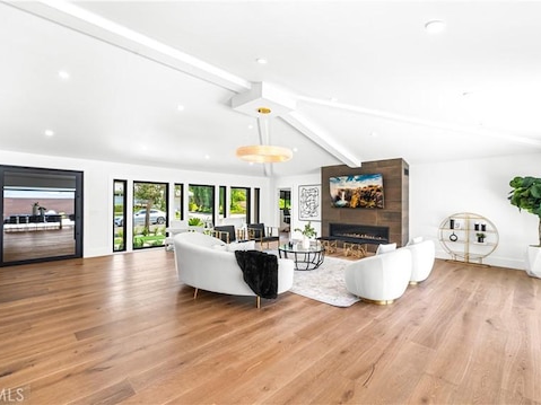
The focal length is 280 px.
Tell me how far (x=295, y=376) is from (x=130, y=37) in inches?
138

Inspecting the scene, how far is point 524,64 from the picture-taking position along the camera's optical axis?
256 cm

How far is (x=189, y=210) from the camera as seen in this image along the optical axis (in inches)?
365

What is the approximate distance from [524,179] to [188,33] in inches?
247

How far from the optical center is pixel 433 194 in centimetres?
708

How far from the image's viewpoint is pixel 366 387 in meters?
2.07

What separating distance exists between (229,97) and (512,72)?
3.76m

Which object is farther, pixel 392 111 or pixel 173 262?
pixel 173 262

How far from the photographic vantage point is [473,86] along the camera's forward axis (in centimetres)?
316

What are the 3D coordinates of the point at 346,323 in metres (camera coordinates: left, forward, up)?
(-0.87, 3.19, -1.38)

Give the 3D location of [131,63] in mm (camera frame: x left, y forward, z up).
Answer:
(1783, 3752, 1796)

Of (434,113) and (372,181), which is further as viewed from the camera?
(372,181)

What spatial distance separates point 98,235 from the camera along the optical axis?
7.43 m

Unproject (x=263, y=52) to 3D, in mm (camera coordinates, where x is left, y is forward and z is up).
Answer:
(63, 3017, 1597)

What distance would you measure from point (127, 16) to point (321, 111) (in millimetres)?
3343

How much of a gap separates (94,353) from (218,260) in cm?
163

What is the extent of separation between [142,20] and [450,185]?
7.07 metres

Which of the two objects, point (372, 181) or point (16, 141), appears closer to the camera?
point (16, 141)

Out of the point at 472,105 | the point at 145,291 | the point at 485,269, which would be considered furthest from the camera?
the point at 485,269

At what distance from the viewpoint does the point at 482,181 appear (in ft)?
20.7

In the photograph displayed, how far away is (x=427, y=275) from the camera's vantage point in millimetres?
4858

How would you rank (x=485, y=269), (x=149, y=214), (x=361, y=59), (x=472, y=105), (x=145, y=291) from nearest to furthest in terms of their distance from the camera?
(x=361, y=59)
(x=472, y=105)
(x=145, y=291)
(x=485, y=269)
(x=149, y=214)

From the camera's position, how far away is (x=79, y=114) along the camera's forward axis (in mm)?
5017
